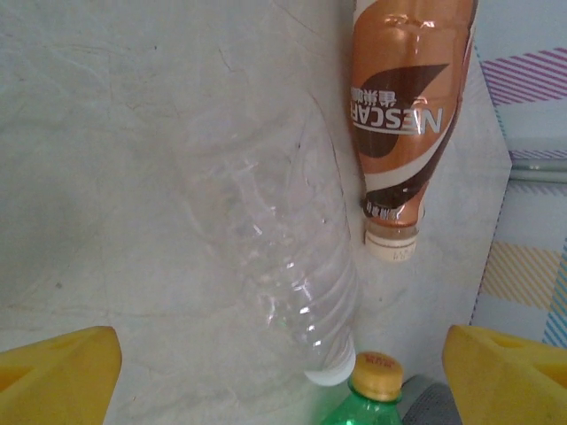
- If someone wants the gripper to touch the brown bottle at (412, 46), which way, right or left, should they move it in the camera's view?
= right
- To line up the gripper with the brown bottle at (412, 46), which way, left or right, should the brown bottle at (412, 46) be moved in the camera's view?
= left
